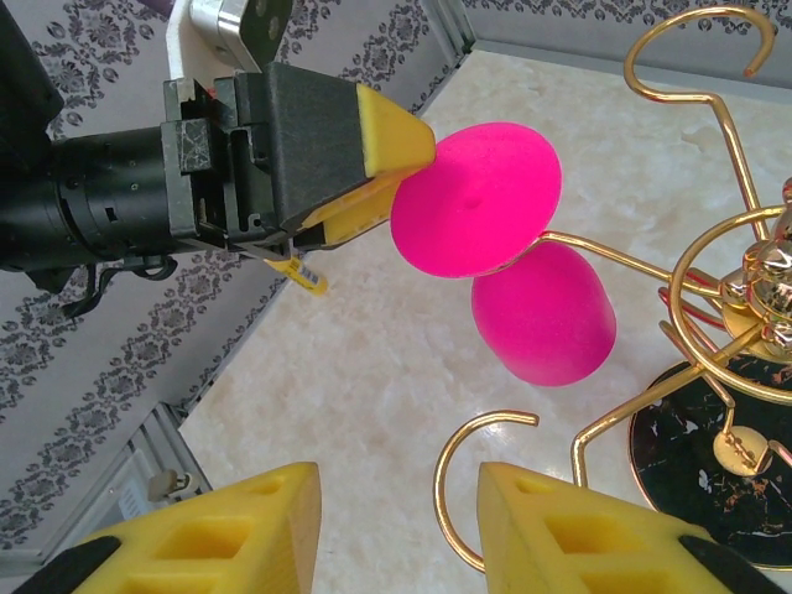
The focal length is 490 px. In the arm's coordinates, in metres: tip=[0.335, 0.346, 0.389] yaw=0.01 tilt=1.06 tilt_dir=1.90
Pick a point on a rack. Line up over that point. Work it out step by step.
Rack: at (724, 309)
Where the gripper would land: (626, 555)
Error right in the picture ≈ 0.076 m
Error up in the picture ≈ 0.063 m
Picture right, in the arm's axes = (cos(yaw), sin(yaw)) = (cos(0.01), sin(0.01)) = (1.000, 0.010)
Picture up, in the arm's axes = (-sin(yaw), cos(yaw)) = (-0.010, 1.000)
Move = error right × picture right + error up × picture up = 0.076 × (1.000, 0.010) + 0.063 × (-0.010, 1.000) = (0.075, 0.064) m
Target = tip + move = (0.335, 0.346) + (0.075, 0.064) = (0.410, 0.410) m
Distance to move = √(0.075² + 0.064²) = 0.099 m
Already lined up (within 0.02 m)? 0.099 ≥ 0.02, so no
